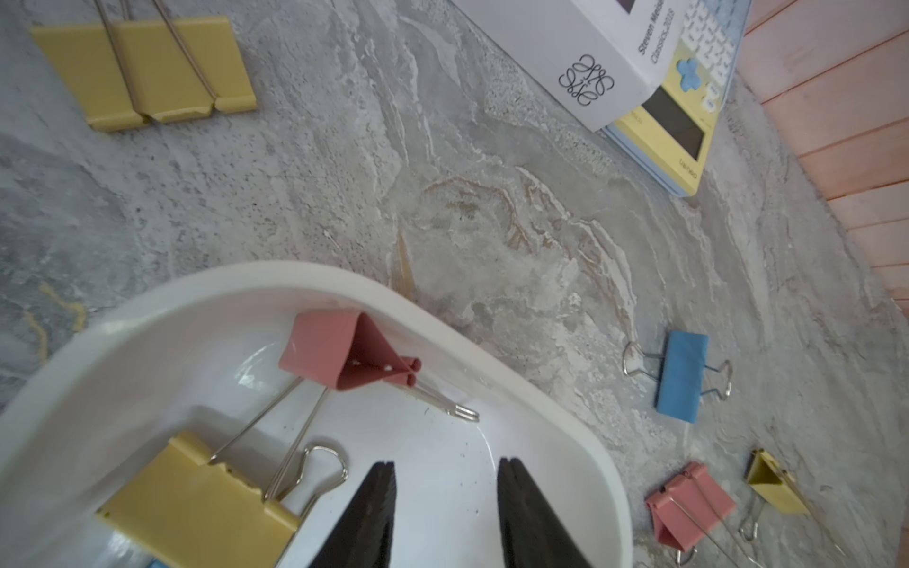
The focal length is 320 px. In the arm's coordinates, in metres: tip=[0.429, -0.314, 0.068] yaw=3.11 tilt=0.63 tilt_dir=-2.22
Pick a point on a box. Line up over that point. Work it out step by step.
Box: pixel (594, 50)
Going straight down, the gripper lands at: (405, 419)
Gap right in the image ≈ 0.078 m
Gap up in the image ≈ 0.151 m
Image right, in the arm's axes = (cos(yaw), sin(yaw)) = (cos(3.11), sin(3.11)) = (-1.000, 0.032)
Image up, in the arm's axes = (-sin(yaw), cos(yaw)) = (-0.032, -1.000)
Move = gap right * image right + gap up * image up = 0.078 * (-1.000, 0.032) + 0.151 * (-0.032, -1.000) = (-0.083, -0.149) m
Target = tip + move = (0.429, -0.314) + (-0.083, -0.149) = (0.346, -0.463) m
Distance to move = sqrt((-0.083)^2 + (-0.149)^2) = 0.171 m
Lined up before the move (within 0.02 m)? 0.171 >= 0.02, so no
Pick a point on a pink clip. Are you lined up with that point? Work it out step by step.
Pink clip: pixel (686, 493)
Going straight down, the gripper lands at: (405, 419)
Gap right in the image ≈ 0.175 m
Gap up in the image ≈ -0.064 m
Image right, in the arm's axes = (cos(yaw), sin(yaw)) = (cos(3.11), sin(3.11)) = (-1.000, 0.032)
Image up, in the arm's axes = (-sin(yaw), cos(yaw)) = (-0.032, -1.000)
Move = gap right * image right + gap up * image up = 0.175 * (-1.000, 0.032) + (-0.064) * (-0.032, -1.000) = (-0.173, 0.070) m
Target = tip + move = (0.429, -0.314) + (-0.173, 0.070) = (0.256, -0.244) m
Distance to move = sqrt((-0.173)^2 + 0.070^2) = 0.187 m
Lined up (within 0.02 m)? 0.187 >= 0.02, so no
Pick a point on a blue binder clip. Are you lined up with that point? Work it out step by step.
Blue binder clip: pixel (680, 395)
Going straight down, the gripper lands at: (405, 419)
Gap right in the image ≈ 0.165 m
Gap up in the image ≈ -0.006 m (measured in the arm's xy plane; from this camera angle, the point appears above the landing spot)
Image right, in the arm's axes = (cos(yaw), sin(yaw)) = (cos(3.11), sin(3.11)) = (-1.000, 0.032)
Image up, in the arm's axes = (-sin(yaw), cos(yaw)) = (-0.032, -1.000)
Move = gap right * image right + gap up * image up = 0.165 * (-1.000, 0.032) + (-0.006) * (-0.032, -1.000) = (-0.165, 0.011) m
Target = tip + move = (0.429, -0.314) + (-0.165, 0.011) = (0.264, -0.303) m
Distance to move = sqrt((-0.165)^2 + 0.011^2) = 0.165 m
Lined up (within 0.02 m)? 0.165 >= 0.02, so no
